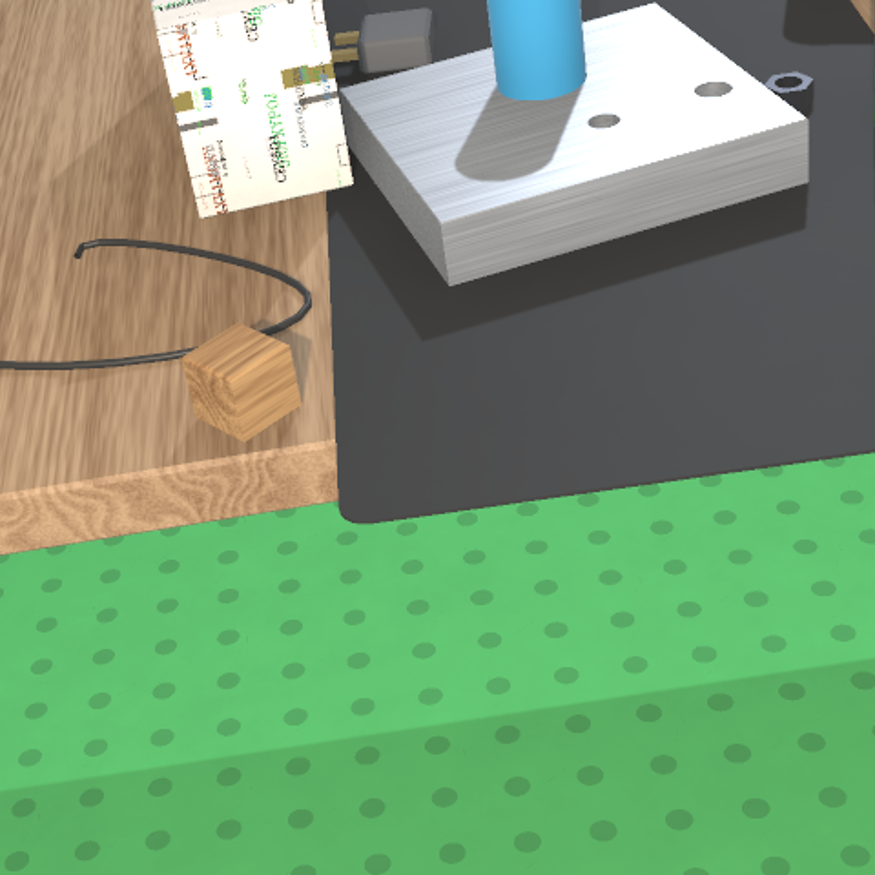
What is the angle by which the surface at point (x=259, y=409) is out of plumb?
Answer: 0°
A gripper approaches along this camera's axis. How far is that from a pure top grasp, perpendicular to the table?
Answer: 55°
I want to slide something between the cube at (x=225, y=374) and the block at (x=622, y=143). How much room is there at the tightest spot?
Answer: 93 millimetres
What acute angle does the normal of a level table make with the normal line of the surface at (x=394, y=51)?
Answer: 88°
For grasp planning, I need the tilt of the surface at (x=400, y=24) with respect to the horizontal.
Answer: 0°
